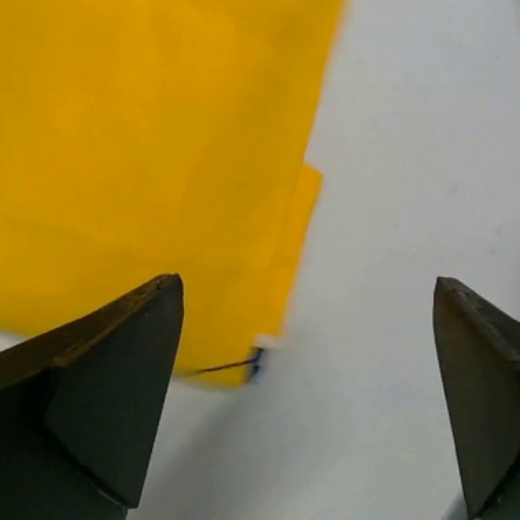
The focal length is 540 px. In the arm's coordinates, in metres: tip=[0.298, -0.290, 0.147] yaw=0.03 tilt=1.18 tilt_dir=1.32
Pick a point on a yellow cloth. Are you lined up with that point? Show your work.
Yellow cloth: pixel (110, 58)
Where the gripper would land if lowered straight down: (161, 311)
Error right in the image ≈ -0.034 m
Error up in the image ≈ 0.120 m
Image right, in the arm's axes = (cos(yaw), sin(yaw)) = (cos(0.03), sin(0.03)) = (1.000, 0.030)
Image up, in the arm's axes = (-sin(yaw), cos(yaw)) = (-0.030, 1.000)
Move = error right × image right + error up × image up = -0.034 × (1.000, 0.030) + 0.120 × (-0.030, 1.000) = (-0.038, 0.119) m
Target = tip + move = (0.298, -0.290) + (-0.038, 0.119) = (0.260, -0.171) m
Distance to move = √((-0.038)² + 0.119²) = 0.125 m
Lined up (within 0.02 m)? 0.125 ≥ 0.02, so no
